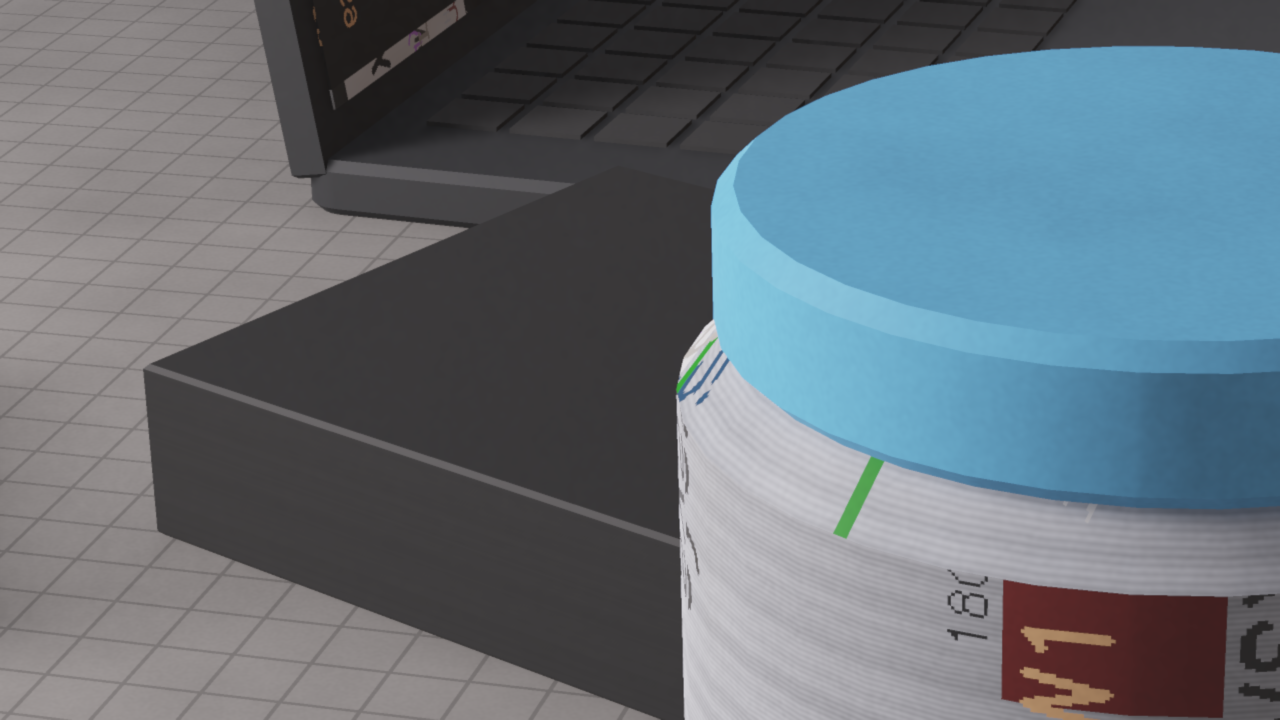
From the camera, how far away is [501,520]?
52.1 centimetres

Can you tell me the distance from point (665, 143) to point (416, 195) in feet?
0.173

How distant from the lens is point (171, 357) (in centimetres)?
56.7

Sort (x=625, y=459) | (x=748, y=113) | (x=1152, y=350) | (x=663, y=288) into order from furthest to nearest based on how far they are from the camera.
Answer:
(x=748, y=113) > (x=663, y=288) > (x=625, y=459) > (x=1152, y=350)

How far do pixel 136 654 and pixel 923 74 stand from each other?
0.768 feet

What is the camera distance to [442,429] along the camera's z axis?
21.15 inches

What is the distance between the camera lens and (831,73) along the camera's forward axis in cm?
75.8

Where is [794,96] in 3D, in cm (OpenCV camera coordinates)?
(3.3, -5.7, 74.3)

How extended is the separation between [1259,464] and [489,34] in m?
0.525

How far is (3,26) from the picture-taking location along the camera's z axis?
850 millimetres

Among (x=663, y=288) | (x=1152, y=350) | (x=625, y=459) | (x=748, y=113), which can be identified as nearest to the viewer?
(x=1152, y=350)

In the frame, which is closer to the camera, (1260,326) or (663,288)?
(1260,326)

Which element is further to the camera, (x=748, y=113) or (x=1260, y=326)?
(x=748, y=113)

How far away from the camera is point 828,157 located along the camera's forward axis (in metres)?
0.320

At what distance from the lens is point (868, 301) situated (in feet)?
0.945

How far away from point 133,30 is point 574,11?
116 mm

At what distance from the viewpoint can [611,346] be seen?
22.31 inches

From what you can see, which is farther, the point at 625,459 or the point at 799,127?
the point at 625,459

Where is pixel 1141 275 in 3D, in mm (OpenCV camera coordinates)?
(42, -7, 290)

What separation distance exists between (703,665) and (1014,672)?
41 mm

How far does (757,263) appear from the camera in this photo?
30.0cm

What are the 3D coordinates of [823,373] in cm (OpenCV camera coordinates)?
(1.6, 0.1, 29.3)
